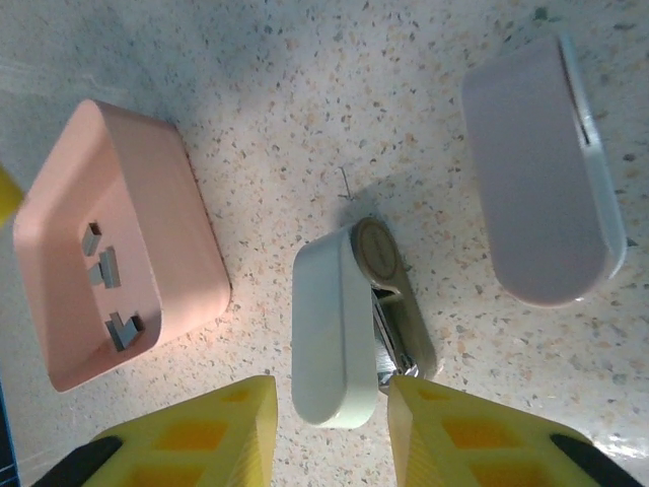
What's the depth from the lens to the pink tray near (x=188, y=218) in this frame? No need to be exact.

0.20 meters

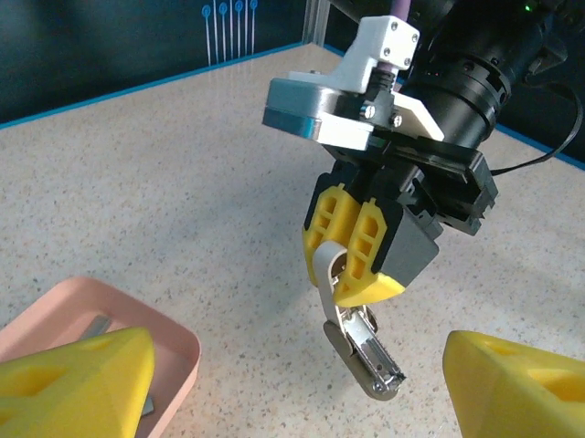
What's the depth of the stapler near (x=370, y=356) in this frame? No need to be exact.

0.23 meters

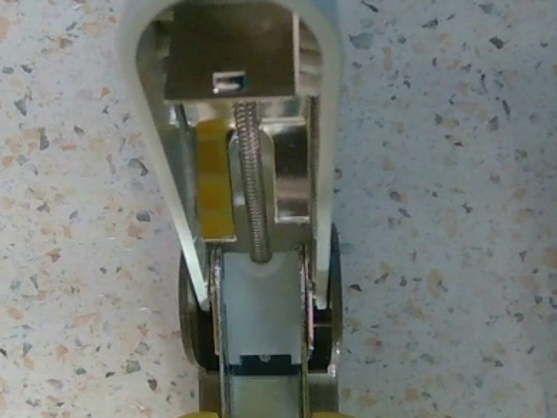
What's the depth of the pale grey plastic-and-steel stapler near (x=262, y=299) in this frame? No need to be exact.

0.09 meters

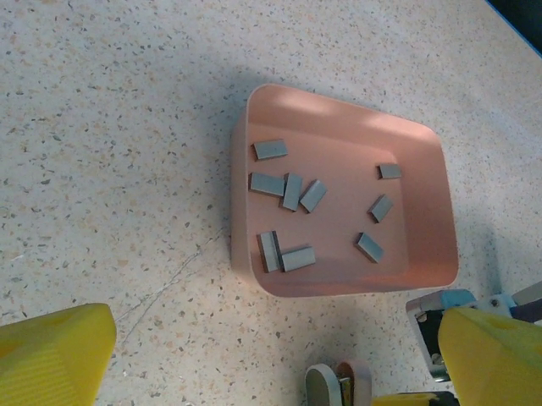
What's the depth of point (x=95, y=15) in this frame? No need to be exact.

0.21 meters

